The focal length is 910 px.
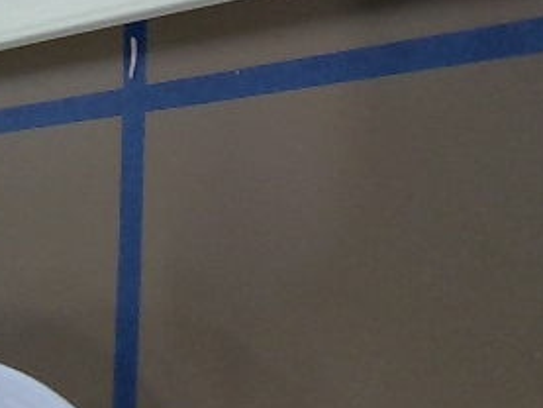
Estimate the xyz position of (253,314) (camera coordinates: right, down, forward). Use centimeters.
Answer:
(-0.6, 3.5, 28.6)

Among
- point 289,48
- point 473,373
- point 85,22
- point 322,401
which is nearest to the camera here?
point 473,373

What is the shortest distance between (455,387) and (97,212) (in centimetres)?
14.3

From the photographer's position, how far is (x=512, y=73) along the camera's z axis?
255 mm

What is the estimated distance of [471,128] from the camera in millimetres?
259

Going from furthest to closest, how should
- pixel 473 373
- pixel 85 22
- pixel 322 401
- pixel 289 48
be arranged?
pixel 85 22 > pixel 289 48 > pixel 322 401 > pixel 473 373

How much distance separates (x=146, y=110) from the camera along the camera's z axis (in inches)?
12.52

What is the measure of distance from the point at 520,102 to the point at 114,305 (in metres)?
0.152

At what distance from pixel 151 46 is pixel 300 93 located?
0.211 feet

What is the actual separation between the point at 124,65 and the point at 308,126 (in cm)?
8.0

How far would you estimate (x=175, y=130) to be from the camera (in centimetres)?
31.1

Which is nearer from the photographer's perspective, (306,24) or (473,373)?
(473,373)

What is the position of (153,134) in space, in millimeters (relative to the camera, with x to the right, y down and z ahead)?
(-41, -24, 315)

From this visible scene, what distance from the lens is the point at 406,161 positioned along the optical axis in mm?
267

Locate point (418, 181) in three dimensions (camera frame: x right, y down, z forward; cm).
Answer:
(4.3, -0.7, 26.5)

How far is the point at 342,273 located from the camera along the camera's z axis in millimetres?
273

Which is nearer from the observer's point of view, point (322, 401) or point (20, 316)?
point (322, 401)

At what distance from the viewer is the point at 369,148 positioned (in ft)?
0.898

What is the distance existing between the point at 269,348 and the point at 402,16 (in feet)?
0.358

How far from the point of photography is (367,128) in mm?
275

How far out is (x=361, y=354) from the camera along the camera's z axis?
10.48 inches

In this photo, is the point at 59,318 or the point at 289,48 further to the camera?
the point at 59,318

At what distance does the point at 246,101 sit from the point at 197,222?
43 mm
